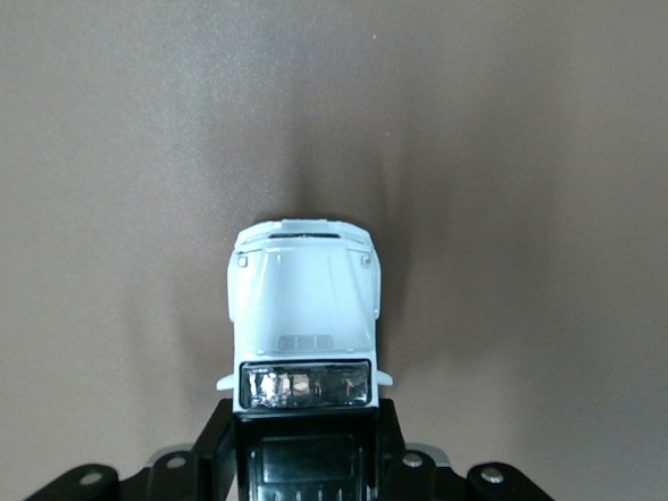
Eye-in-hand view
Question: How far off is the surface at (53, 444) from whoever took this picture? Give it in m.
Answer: 0.183 meters or so.

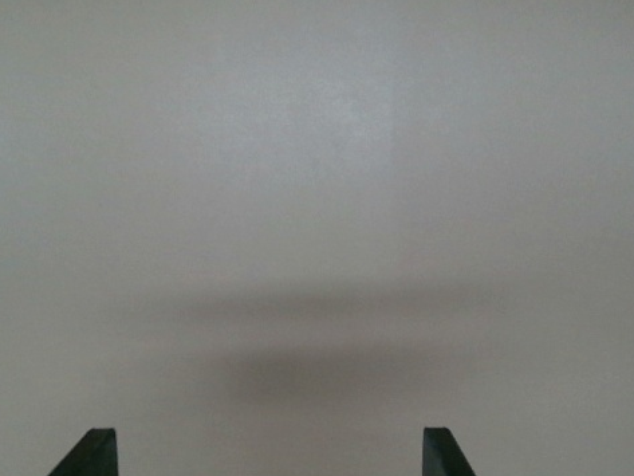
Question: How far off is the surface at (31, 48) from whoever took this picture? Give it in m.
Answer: 0.543 meters or so.

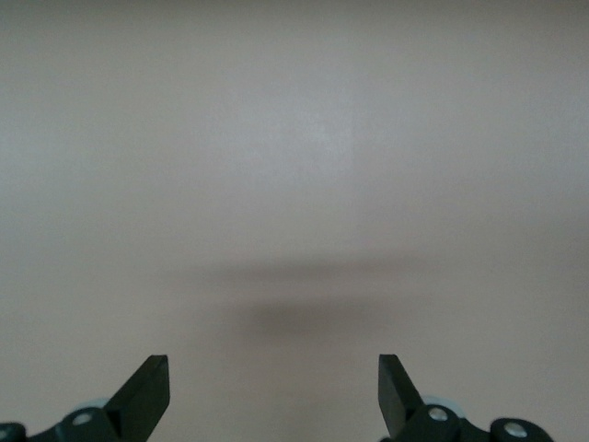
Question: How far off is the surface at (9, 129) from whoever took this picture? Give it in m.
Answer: 0.562 meters or so.

